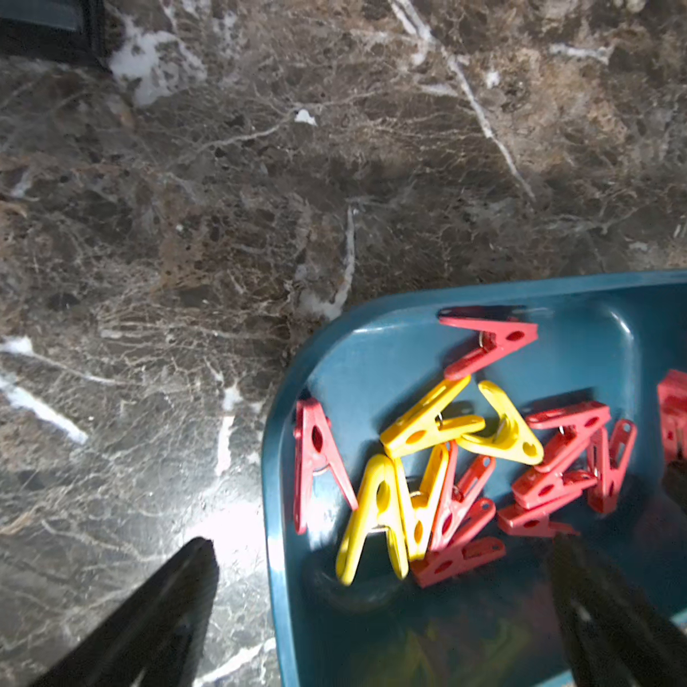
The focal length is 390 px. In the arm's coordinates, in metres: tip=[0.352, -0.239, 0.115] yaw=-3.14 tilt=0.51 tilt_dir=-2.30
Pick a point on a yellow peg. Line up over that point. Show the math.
Yellow peg: at (415, 433)
Going straight down, the gripper lands at: (312, 437)
Error right in the picture ~ 0.053 m
Error up in the picture ~ -0.006 m
Picture right, in the arm's axes = (cos(yaw), sin(yaw)) = (cos(-3.14), sin(-3.14)) = (-1.000, -0.002)
Picture up, in the arm's axes = (-sin(yaw), cos(yaw)) = (0.002, -1.000)
Move = error right * picture right + error up * picture up = 0.053 * (-1.000, -0.002) + (-0.006) * (0.002, -1.000) = (-0.053, 0.006) m
Goal = tip + move = (0.352, -0.239) + (-0.053, 0.006) = (0.299, -0.233) m
Length of the move = sqrt((-0.053)**2 + 0.006**2) = 0.053 m
Lined up already (within 0.02 m)? 0.053 >= 0.02, so no
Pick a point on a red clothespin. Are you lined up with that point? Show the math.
Red clothespin: at (316, 449)
Going straight down, the gripper lands at: (312, 437)
Error right in the picture ~ 0.002 m
Error up in the picture ~ -0.006 m
Picture right, in the arm's axes = (cos(yaw), sin(yaw)) = (cos(-3.14), sin(-3.14)) = (-1.000, -0.002)
Picture up, in the arm's axes = (-sin(yaw), cos(yaw)) = (0.002, -1.000)
Move = error right * picture right + error up * picture up = 0.002 * (-1.000, -0.002) + (-0.006) * (0.002, -1.000) = (-0.002, 0.006) m
Goal = tip + move = (0.352, -0.239) + (-0.002, 0.006) = (0.350, -0.233) m
Length of the move = sqrt((-0.002)**2 + 0.006**2) = 0.006 m
Lined up (within 0.02 m)? 0.006 < 0.02, so yes
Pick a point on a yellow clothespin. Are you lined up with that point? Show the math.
Yellow clothespin: at (515, 445)
Going straight down, the gripper lands at: (312, 437)
Error right in the picture ~ 0.109 m
Error up in the picture ~ -0.016 m
Picture right, in the arm's axes = (cos(yaw), sin(yaw)) = (cos(-3.14), sin(-3.14)) = (-1.000, -0.002)
Picture up, in the arm's axes = (-sin(yaw), cos(yaw)) = (0.002, -1.000)
Move = error right * picture right + error up * picture up = 0.109 * (-1.000, -0.002) + (-0.016) * (0.002, -1.000) = (-0.109, 0.016) m
Goal = tip + move = (0.352, -0.239) + (-0.109, 0.016) = (0.243, -0.223) m
Length of the move = sqrt((-0.109)**2 + 0.016**2) = 0.110 m
Lined up (within 0.02 m)? 0.110 >= 0.02, so no
